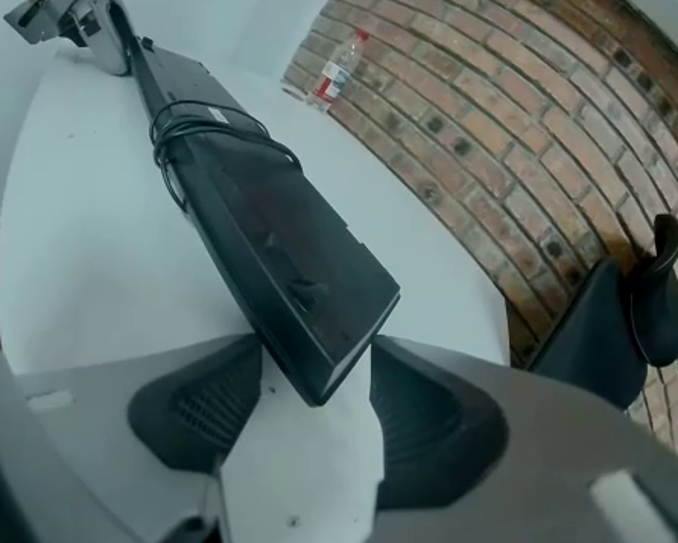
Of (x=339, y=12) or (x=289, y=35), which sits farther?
(x=289, y=35)

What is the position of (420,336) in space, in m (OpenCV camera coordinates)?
(0.074, 0.060, 0.208)

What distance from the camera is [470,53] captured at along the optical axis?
0.322 metres

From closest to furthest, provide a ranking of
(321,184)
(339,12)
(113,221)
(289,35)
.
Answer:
(113,221) < (321,184) < (339,12) < (289,35)

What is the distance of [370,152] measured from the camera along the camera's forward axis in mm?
514

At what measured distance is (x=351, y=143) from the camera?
0.465 metres

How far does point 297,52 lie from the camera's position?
508 millimetres

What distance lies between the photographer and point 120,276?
8.7 cm

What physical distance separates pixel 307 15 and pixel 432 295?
803 millimetres

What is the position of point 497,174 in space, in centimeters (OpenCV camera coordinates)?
(33.0, -18.4, 39.8)

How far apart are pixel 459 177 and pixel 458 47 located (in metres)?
0.291

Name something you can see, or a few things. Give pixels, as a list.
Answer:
- black cable [204,125]

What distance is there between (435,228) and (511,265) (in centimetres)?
19.6

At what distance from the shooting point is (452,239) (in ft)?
1.519

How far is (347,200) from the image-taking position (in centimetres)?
28.0

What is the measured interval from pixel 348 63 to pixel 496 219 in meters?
0.479

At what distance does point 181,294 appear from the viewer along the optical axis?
10.5 centimetres

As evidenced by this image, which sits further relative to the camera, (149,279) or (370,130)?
(370,130)
